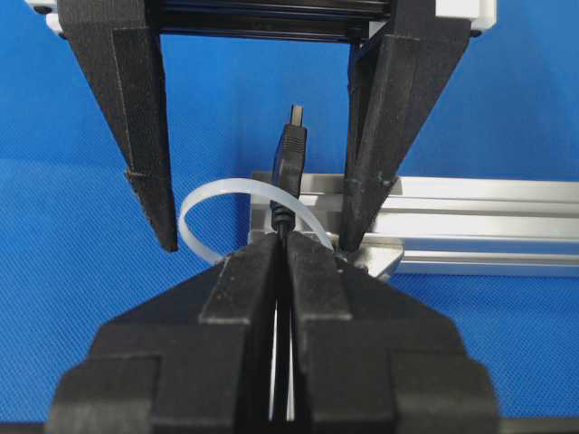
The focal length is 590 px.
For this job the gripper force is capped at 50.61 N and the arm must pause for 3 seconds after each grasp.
Prompt: Range to the spot at column 551, row 390 (inches)? Reply in plain English.
Response: About 8.3 inches from the camera.

Prompt: Give me the depth of the point @ column 291, row 156. [inches] Reply in plain English.
Response: Roughly 6.7 inches from the viewpoint.

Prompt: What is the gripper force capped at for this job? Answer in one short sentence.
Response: The gripper force is capped at 50.61 N.

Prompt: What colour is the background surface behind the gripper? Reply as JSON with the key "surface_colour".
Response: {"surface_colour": "blue"}

Prompt: Which is further off, the spot at column 541, row 335 or the spot at column 323, row 350? Reply in plain English.
Response: The more distant is the spot at column 541, row 335.

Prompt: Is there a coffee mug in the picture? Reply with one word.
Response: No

Prompt: Does the camera see the spot at column 50, row 61 at a greater distance than the spot at column 99, row 341? Write 1 for yes and 0 for no.
Response: 1

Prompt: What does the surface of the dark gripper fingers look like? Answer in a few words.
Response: Black with a fine, grainy texture

